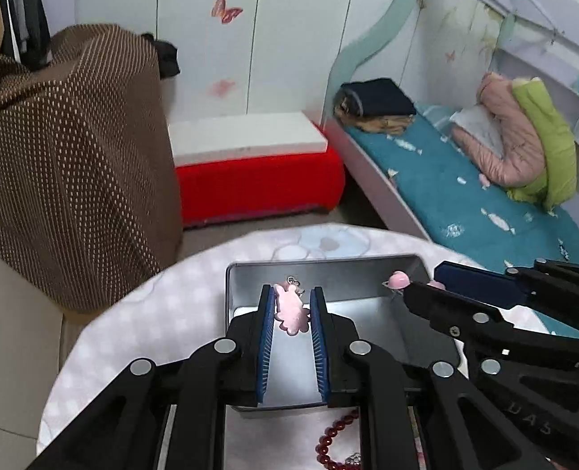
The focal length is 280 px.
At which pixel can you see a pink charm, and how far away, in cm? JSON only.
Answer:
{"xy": [291, 311], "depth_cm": 12.8}

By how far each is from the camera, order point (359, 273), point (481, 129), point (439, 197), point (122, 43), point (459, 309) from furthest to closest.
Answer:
point (481, 129), point (439, 197), point (122, 43), point (359, 273), point (459, 309)

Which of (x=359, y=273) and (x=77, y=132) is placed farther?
(x=77, y=132)

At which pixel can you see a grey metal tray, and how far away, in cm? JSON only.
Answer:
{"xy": [327, 270], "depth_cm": 18.8}

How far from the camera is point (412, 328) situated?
0.197 meters

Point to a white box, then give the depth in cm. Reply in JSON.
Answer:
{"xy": [249, 135], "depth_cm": 101.7}

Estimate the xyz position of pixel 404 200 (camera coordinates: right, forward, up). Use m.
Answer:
(0.372, 0.832, 0.111)

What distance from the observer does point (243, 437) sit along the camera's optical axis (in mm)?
154

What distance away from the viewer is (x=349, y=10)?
873mm

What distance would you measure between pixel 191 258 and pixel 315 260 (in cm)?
13.2

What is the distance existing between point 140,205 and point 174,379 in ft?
1.818

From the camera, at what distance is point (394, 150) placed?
0.989 meters

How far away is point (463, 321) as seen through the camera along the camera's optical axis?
9.4 cm

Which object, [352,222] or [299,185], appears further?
[352,222]

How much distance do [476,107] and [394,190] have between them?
77.1 cm

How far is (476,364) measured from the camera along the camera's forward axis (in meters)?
0.072

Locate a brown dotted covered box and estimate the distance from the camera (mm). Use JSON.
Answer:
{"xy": [63, 152], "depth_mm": 320}

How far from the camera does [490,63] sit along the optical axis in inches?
45.75

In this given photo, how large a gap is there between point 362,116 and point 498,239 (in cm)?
70.3

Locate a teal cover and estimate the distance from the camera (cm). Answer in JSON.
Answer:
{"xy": [483, 206], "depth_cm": 84.2}

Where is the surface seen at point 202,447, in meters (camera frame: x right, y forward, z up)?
(-0.019, 0.043, -0.045)

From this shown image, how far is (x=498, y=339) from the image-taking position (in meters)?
0.072

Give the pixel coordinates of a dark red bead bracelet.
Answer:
(336, 442)
